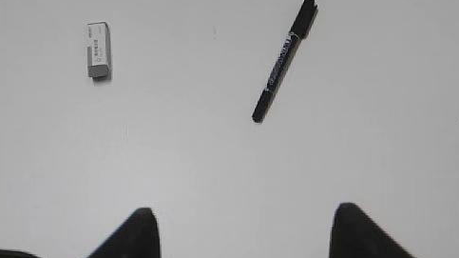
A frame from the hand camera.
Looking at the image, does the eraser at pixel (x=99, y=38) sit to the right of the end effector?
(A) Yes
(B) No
B
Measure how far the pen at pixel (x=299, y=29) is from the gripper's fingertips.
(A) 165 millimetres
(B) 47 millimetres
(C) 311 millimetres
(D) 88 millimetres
C
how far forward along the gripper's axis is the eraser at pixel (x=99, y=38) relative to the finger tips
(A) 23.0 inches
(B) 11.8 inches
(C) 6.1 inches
B
